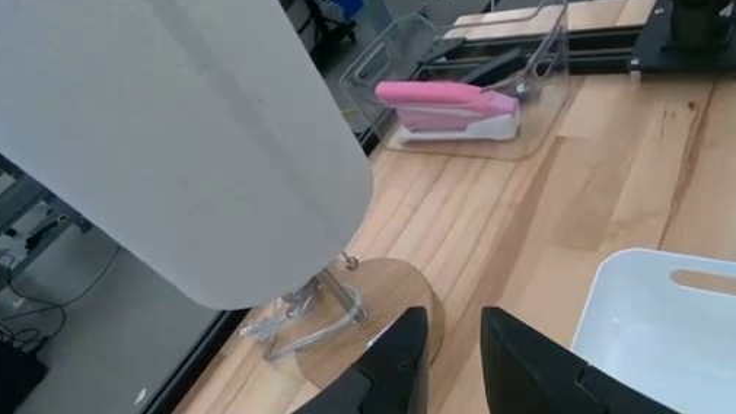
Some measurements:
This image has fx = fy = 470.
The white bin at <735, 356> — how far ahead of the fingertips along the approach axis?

17 cm

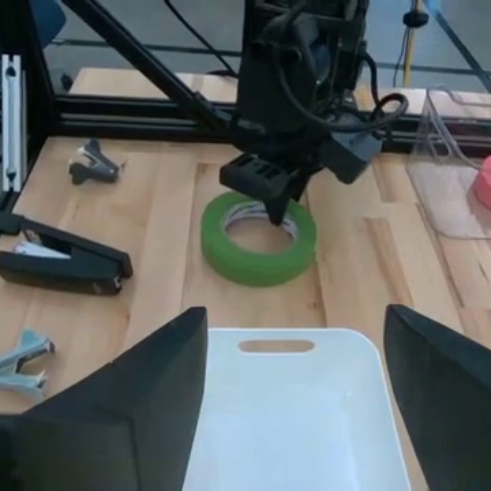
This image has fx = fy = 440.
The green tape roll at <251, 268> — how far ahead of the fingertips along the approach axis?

30 cm

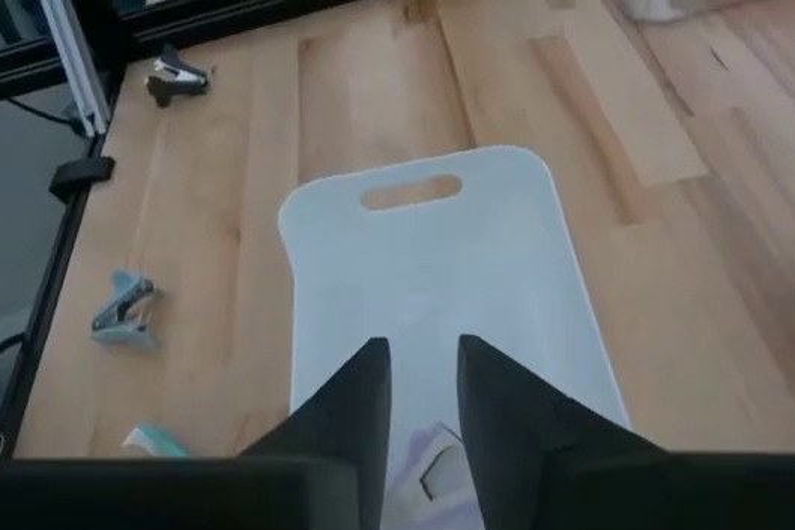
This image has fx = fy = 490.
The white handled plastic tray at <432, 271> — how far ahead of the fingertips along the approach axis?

19 cm

